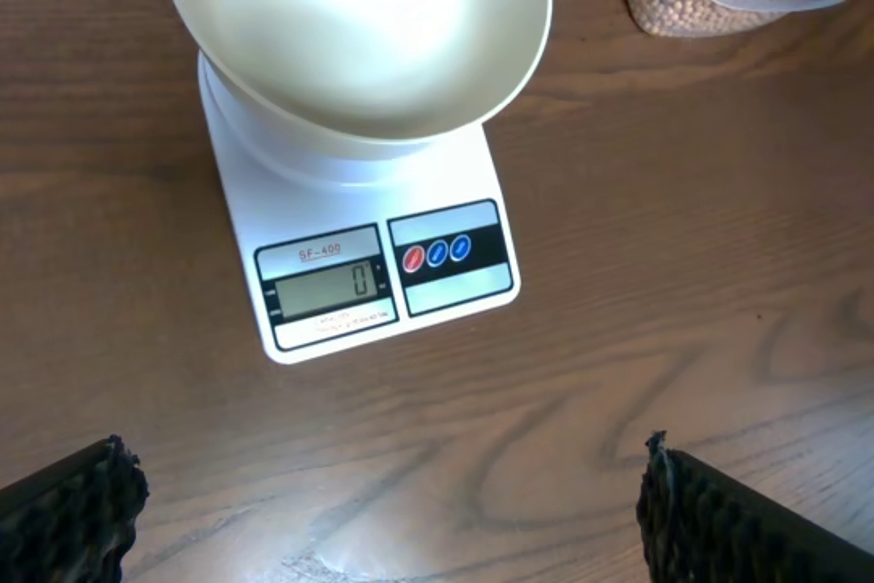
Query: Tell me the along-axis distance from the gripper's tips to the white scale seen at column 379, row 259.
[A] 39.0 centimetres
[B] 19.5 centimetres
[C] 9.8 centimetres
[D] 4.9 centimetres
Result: B
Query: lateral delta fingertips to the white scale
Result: Left 0.9 centimetres.
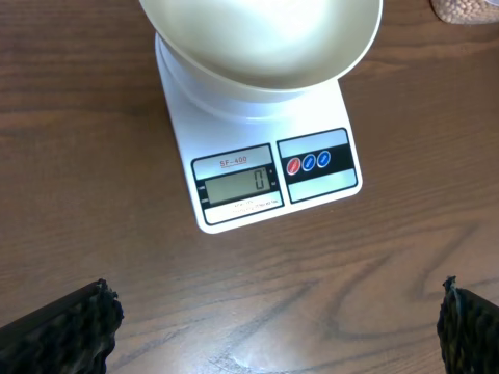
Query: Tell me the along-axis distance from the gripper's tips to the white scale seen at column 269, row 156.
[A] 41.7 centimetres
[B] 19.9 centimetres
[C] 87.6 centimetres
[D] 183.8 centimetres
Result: B
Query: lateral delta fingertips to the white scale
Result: Left 1.1 centimetres.
